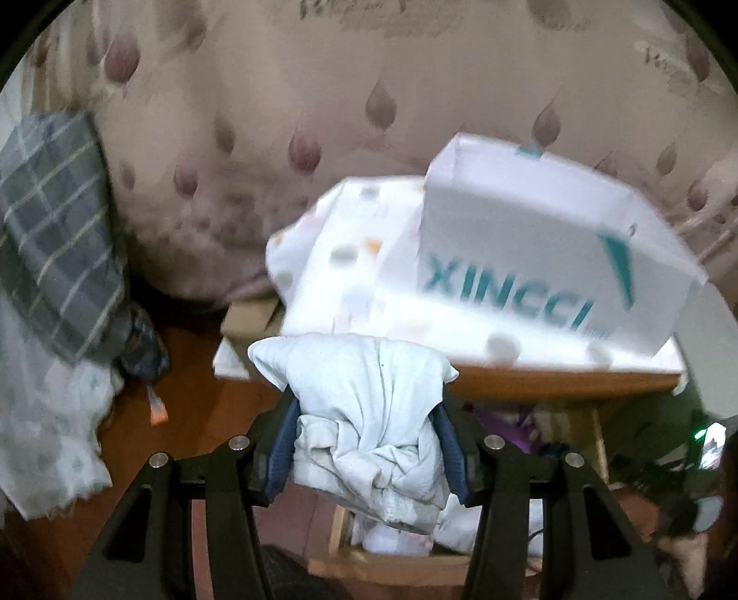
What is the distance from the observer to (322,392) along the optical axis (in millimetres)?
95

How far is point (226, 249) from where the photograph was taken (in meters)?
0.620

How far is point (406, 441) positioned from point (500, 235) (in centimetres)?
17.5

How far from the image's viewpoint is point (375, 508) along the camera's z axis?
0.248ft

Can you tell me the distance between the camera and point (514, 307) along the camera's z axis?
239 millimetres

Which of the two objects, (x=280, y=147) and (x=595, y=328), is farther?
(x=280, y=147)

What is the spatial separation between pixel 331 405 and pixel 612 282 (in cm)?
22.9

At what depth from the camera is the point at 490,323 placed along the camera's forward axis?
24.0 cm

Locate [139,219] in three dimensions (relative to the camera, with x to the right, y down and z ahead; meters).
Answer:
(-0.568, -0.210, 0.524)

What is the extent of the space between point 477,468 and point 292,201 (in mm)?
565

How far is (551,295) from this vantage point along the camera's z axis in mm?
213

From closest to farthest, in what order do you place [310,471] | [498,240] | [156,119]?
1. [310,471]
2. [498,240]
3. [156,119]

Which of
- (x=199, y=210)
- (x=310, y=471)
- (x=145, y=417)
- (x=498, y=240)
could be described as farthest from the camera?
(x=145, y=417)

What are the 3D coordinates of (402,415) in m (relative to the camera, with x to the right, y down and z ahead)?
(0.011, 0.039, 0.091)

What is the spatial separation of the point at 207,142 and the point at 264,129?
0.418 feet

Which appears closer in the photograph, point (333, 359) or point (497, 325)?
point (333, 359)

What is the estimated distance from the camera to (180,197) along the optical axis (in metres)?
0.513

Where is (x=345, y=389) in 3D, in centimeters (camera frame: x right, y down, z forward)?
(-0.8, 3.1, 9.5)

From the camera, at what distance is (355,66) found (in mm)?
352

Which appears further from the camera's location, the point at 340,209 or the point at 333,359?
the point at 340,209

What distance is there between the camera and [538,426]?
36.9cm

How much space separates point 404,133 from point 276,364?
477 mm

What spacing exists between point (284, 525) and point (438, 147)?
83.1 centimetres
